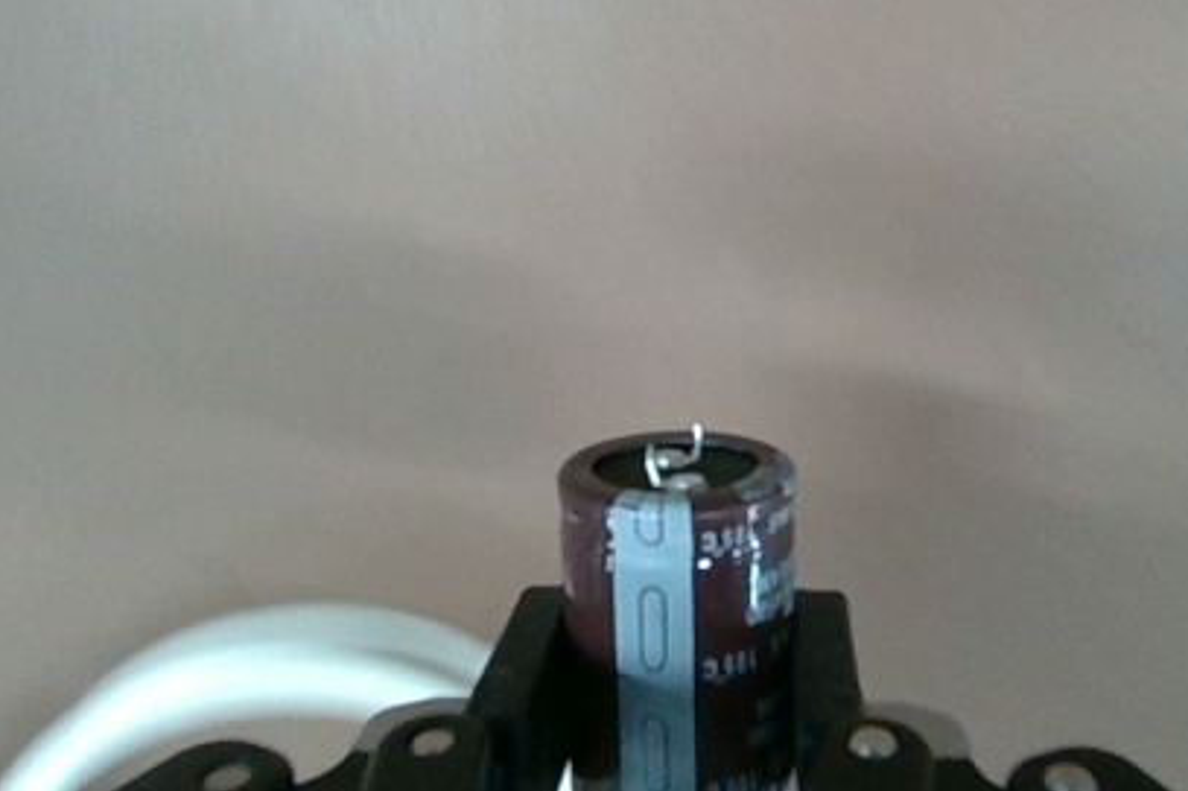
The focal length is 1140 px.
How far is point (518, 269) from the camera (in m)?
0.244
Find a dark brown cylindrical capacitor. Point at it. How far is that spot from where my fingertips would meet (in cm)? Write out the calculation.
Where the fingertips would meet: at (679, 694), depth: about 16.4 cm
Dark brown cylindrical capacitor: at (672, 518), depth: about 13.1 cm
Forward = object depth - fingertip depth = 13.1 - 16.4 = -3.3 cm
Right of the fingertips: about 0.1 cm
Down from the fingertips: about -3.3 cm
Straight-line distance = sqrt(forward^2 + right^2 + down^2) = sqrt((-3.3)^2 + 0.1^2 + (-3.3)^2) = 4.7 cm
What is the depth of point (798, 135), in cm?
23.9
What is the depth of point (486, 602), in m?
0.255
